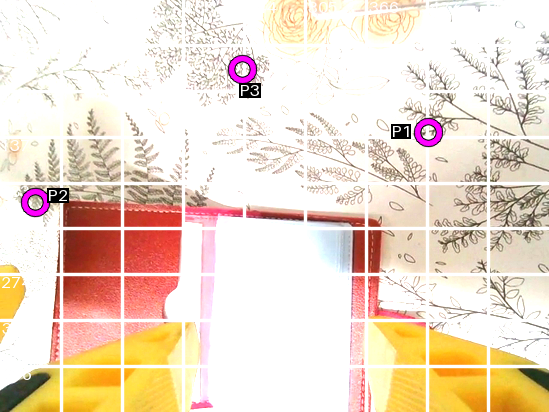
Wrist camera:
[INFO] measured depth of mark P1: 14.5 cm
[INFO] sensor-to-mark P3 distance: 17.4 cm
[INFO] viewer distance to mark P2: 22.5 cm
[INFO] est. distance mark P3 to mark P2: 16.9 cm
